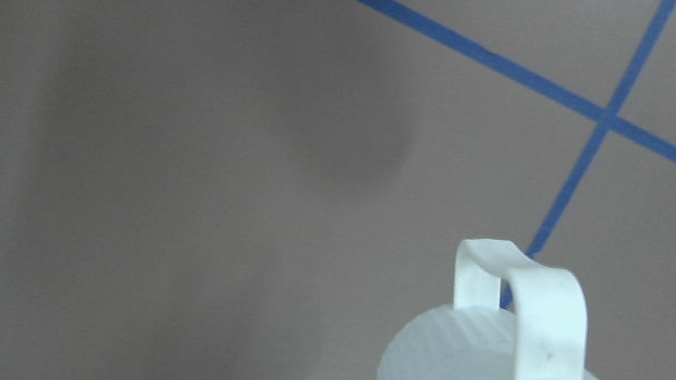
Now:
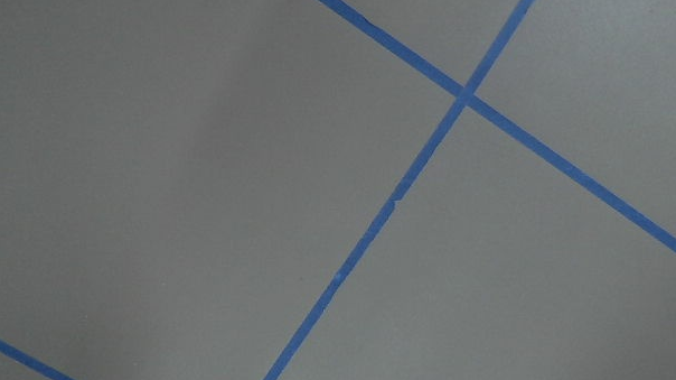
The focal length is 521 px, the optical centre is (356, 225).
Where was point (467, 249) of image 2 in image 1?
[622, 294]
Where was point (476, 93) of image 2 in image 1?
[619, 114]
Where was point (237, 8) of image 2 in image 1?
[326, 60]
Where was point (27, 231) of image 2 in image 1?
[113, 357]
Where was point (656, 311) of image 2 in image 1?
out of view
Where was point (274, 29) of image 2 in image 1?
[373, 78]
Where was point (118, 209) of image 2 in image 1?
[214, 315]
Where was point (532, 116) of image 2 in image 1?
out of view
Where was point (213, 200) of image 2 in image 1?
[323, 287]
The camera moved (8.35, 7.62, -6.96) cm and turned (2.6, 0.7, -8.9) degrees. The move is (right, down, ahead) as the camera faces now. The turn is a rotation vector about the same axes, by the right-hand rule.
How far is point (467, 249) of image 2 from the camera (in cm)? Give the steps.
Match in image 1: (622, 294)
Lens distortion: small
Without the rotation = (622, 294) rotated by (-2.6, -0.7, 8.9) degrees = (601, 358)
Parallax in x = 601 - 467 = 134 px
Pixels from centre = 601 - 356 = 245 px
Depth = (focal length × move right - pixels from centre × move ahead) / parallax = (521 × 8.35 - 245 × (-6.96)) / 134 = (4350.35 - (-1705.2)) / 134 = 6055.55 / 134 = 45.2 cm
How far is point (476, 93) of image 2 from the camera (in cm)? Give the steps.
Match in image 1: (619, 114)
Lens distortion: small
Without the rotation = (619, 114) rotated by (-2.6, -0.7, 8.9) degrees = (621, 180)
Parallax in x = 621 - 476 = 145 px
Pixels from centre = 621 - 356 = 265 px
Depth = (focal length × move right - pixels from centre × move ahead) / parallax = (521 × 8.35 - 265 × (-6.96)) / 145 = (4350.35 - (-1844.4)) / 145 = 6194.75 / 145 = 42.7 cm
